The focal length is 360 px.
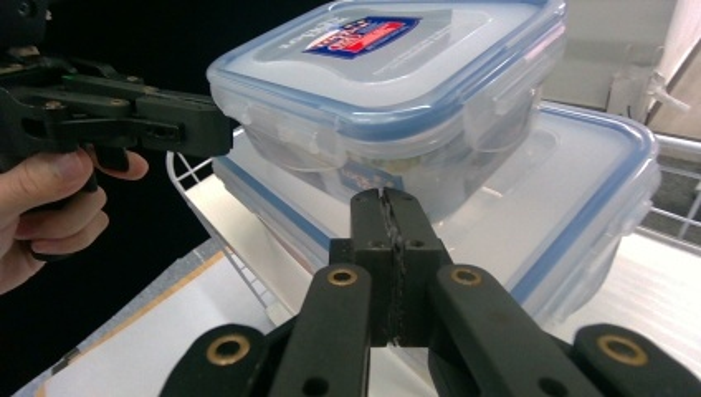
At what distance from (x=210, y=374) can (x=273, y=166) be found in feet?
0.48

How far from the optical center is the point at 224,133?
170 mm

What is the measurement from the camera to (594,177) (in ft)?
0.42

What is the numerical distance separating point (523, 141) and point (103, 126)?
181 mm

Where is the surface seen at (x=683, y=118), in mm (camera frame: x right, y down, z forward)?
(1250, -299, 1339)

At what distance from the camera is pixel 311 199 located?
0.538 ft

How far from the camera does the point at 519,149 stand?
0.15m

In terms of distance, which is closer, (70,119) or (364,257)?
(364,257)

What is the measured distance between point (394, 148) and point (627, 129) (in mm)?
108

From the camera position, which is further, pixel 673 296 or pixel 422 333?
pixel 673 296

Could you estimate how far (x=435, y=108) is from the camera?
0.09 meters

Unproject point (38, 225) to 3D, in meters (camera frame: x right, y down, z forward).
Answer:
(-0.166, 0.015, 0.190)

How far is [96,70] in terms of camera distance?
193 millimetres

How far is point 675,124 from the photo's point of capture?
1.36 m

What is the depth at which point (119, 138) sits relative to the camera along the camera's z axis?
165 mm

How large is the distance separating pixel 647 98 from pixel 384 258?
162.0cm

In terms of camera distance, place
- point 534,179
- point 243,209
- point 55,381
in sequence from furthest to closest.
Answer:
point 55,381, point 243,209, point 534,179
